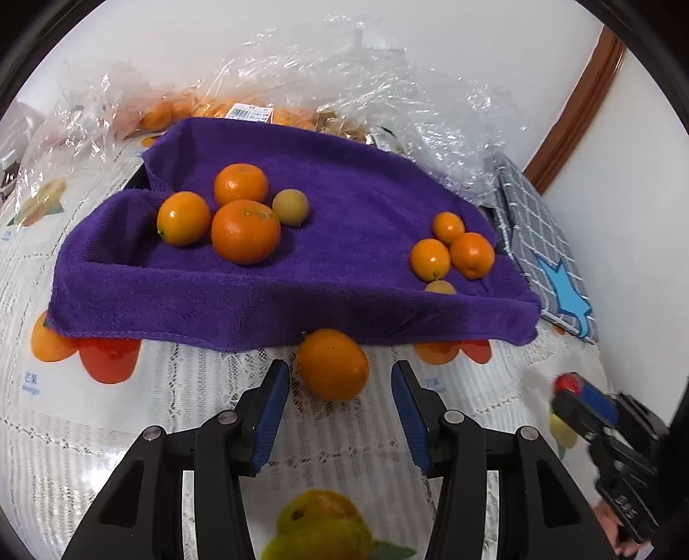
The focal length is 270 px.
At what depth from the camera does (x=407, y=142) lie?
0.931 feet

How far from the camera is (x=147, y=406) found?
9.2 centimetres

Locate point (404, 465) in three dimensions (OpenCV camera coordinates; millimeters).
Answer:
(34, 90, 119)

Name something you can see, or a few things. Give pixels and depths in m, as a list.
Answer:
- purple towel (344,241): 0.198 m

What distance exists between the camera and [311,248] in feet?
0.595

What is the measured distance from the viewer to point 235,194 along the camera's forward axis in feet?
0.524

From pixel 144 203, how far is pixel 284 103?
0.247m

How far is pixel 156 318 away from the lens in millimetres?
104

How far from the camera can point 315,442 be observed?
0.374ft

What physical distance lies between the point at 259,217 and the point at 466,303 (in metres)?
0.136

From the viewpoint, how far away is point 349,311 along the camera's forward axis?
13.0cm

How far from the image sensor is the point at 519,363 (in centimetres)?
19.8

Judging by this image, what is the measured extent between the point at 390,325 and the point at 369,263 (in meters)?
0.061

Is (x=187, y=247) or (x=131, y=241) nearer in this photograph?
(x=131, y=241)

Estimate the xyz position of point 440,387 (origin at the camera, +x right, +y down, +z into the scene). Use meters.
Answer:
(0.065, 0.057, 0.157)

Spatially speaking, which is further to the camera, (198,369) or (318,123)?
(318,123)

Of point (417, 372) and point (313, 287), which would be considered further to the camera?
point (417, 372)

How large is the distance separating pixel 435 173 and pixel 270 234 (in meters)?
0.233
